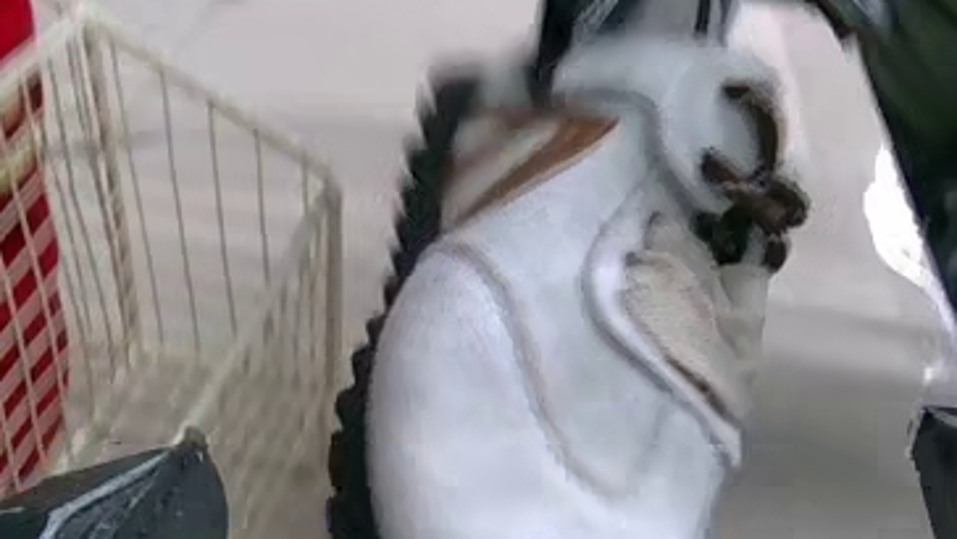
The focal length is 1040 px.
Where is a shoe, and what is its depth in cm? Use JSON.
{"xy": [537, 448], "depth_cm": 14.5}
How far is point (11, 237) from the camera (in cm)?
25.1
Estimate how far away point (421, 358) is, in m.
0.15
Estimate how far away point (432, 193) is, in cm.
18.8
